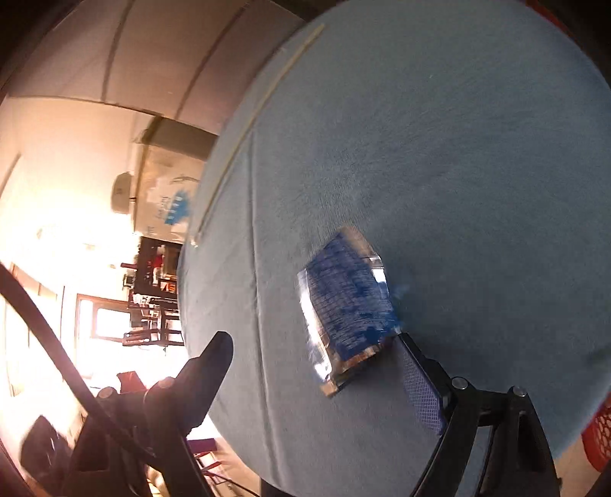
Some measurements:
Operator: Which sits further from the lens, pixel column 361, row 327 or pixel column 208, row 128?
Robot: pixel column 208, row 128
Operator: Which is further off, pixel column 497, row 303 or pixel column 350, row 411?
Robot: pixel column 350, row 411
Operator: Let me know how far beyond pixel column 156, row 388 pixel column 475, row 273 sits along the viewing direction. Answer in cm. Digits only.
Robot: 2.8
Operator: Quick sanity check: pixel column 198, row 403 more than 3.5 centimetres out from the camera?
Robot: Yes.
